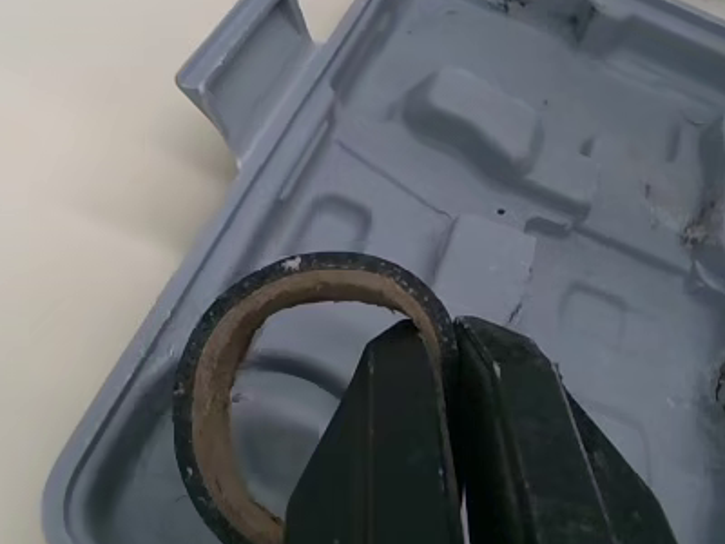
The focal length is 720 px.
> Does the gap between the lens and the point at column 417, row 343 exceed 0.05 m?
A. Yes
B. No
A
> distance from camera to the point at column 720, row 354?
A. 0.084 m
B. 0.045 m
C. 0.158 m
C
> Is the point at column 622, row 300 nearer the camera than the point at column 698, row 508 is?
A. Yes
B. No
B
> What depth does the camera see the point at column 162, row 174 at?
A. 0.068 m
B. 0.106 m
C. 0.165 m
C
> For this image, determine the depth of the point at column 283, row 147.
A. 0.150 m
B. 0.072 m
A
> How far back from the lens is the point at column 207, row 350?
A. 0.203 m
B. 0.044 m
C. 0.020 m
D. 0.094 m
D
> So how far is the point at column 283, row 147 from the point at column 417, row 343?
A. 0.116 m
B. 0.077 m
B
